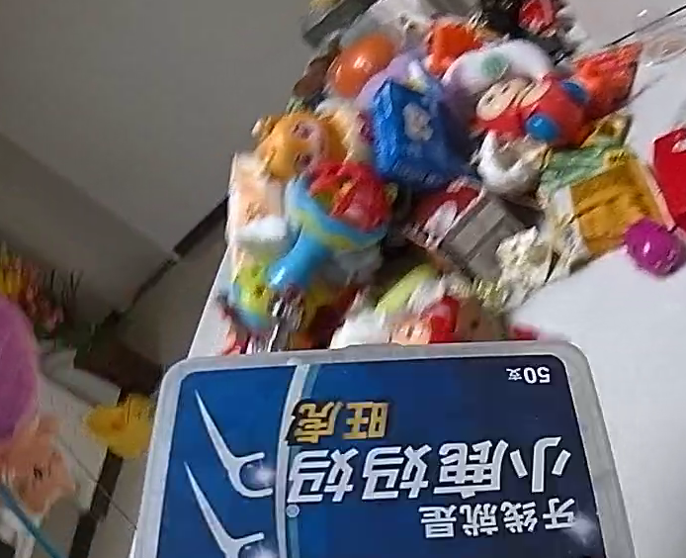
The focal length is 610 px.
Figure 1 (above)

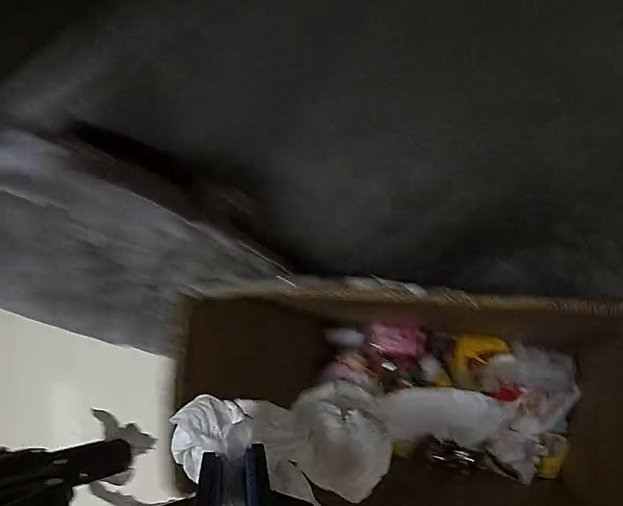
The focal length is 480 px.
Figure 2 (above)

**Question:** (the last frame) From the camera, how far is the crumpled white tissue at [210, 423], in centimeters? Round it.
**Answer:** 13 centimeters

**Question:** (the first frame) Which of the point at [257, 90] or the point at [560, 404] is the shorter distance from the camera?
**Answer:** the point at [560, 404]

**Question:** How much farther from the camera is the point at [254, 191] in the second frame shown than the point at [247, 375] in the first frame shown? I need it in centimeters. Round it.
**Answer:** 13 centimeters

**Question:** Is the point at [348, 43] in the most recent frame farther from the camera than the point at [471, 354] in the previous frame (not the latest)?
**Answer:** yep

